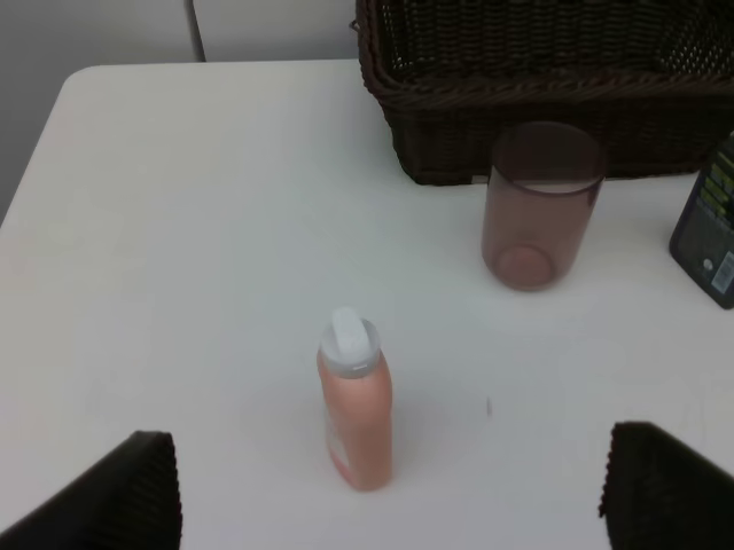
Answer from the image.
1. Is the breadth of the pink bottle at (352, 367) smaller than 2 inches? (Y/N)
Y.
2. How far is the pink bottle at (352, 367) to the dark basket at (633, 97)? [inches] Round it. Say it as you would aloud.
Eleven inches.
3. Who is nearer to the camera, the pink bottle at (352, 367) or the dark basket at (633, 97)?
The pink bottle.
